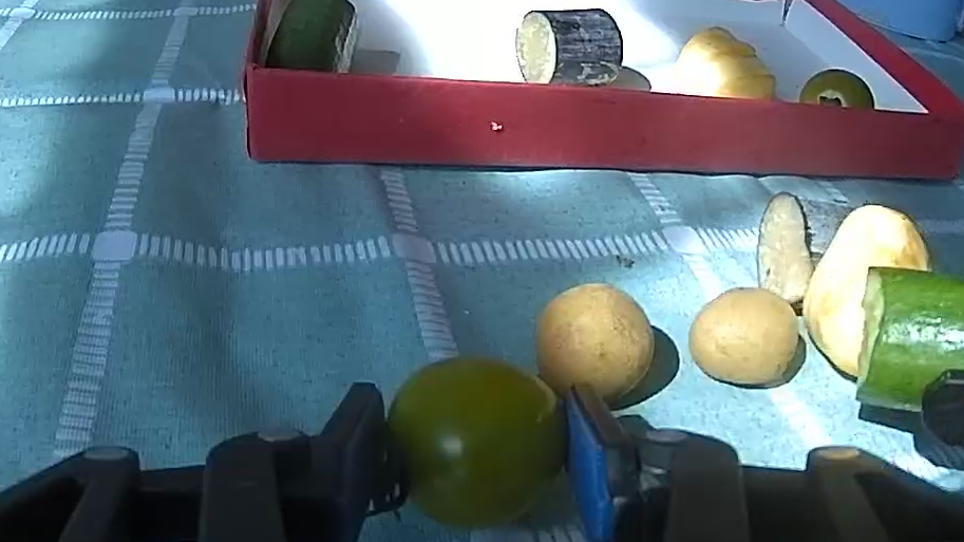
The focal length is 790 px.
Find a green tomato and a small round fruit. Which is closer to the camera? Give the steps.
Green tomato: at (480, 436), depth ~ 13.0 cm
Small round fruit: at (592, 332), depth ~ 17.7 cm
Depths: 13.0 < 17.7
Closer to the camera: green tomato
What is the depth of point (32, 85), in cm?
28.8
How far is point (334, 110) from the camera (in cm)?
25.2
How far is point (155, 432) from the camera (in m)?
0.159
